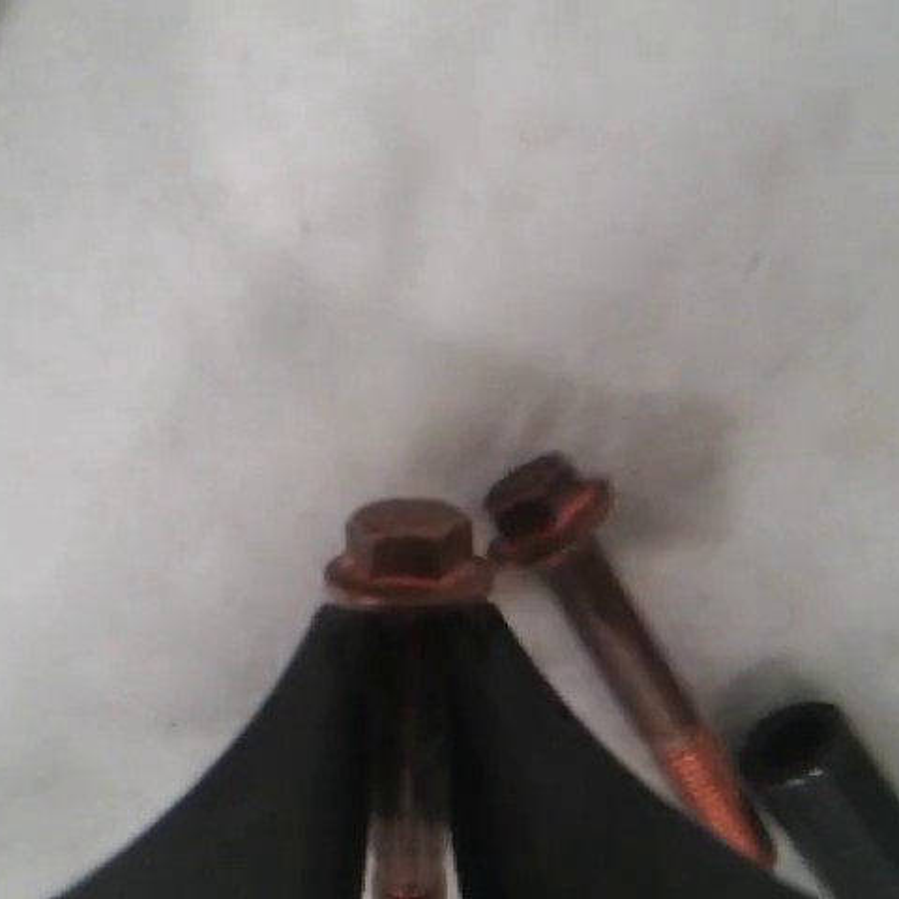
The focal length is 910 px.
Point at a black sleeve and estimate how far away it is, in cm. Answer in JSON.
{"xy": [841, 808], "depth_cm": 13.4}
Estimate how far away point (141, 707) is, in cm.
13.2
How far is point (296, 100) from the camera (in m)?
0.125
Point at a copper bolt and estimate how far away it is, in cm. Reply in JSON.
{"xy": [401, 551], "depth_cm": 10.6}
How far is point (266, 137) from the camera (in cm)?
12.5
